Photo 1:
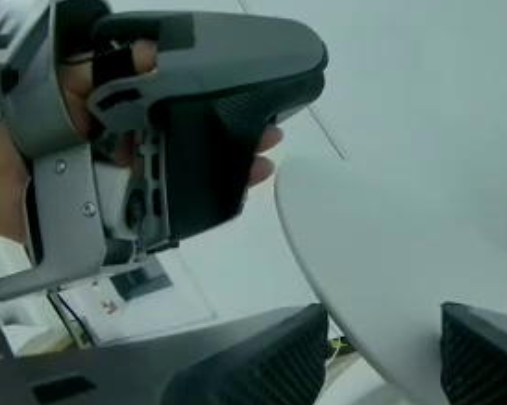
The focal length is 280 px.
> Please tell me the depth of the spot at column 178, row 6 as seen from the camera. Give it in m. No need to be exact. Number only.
1.00
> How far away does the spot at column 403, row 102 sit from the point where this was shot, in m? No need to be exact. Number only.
0.74
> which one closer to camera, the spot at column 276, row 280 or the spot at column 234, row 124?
spot at column 234, row 124
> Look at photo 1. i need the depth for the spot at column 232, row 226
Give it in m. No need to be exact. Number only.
1.13
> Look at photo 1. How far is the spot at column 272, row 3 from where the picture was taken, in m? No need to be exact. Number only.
0.84
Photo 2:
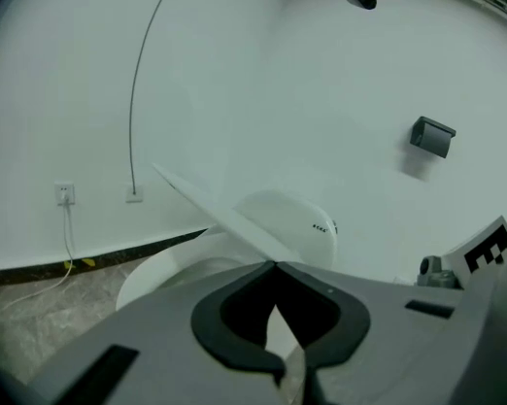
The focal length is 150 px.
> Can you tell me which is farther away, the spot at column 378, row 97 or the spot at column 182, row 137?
spot at column 182, row 137
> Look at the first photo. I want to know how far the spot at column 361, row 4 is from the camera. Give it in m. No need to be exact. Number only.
0.72
